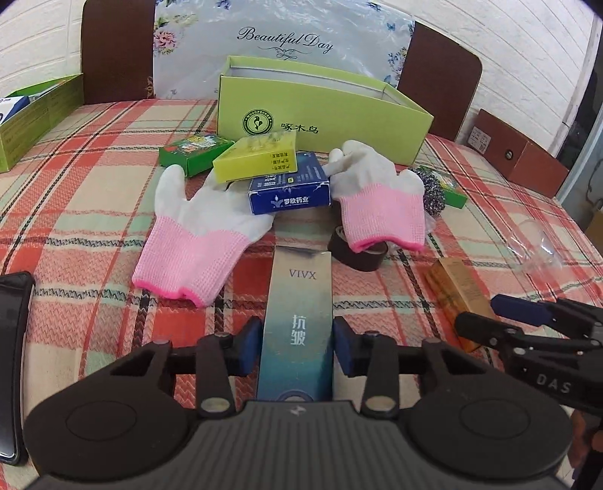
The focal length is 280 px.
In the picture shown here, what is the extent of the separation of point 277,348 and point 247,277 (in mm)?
71

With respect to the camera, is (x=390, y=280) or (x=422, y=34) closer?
(x=390, y=280)

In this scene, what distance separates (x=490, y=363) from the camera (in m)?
0.17

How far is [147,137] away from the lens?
29.7 centimetres

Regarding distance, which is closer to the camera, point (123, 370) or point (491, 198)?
point (123, 370)

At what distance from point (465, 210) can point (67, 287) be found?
1.449 feet

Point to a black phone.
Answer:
(15,358)

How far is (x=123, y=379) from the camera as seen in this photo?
0.06 m

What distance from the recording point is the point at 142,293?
16.0 cm

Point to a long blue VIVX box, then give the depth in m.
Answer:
[302,287], 0.153 m

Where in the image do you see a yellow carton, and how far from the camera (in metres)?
(256, 156), 0.201 metres

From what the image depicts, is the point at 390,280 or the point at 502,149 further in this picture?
the point at 502,149

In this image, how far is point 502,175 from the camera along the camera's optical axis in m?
0.49

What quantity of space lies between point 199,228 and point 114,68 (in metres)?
0.46

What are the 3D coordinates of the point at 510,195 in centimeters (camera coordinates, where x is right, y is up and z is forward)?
(42.6, 11.9, 43.1)

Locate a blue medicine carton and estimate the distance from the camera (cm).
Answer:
[288,189], 18.3 cm

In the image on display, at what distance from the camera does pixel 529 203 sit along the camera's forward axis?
0.45 meters

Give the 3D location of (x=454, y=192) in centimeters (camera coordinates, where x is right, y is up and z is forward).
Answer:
(20.5, 8.2, 31.9)

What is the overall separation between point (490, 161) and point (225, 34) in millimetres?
618

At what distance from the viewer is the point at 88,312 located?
13.9cm

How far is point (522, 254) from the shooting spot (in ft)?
0.98
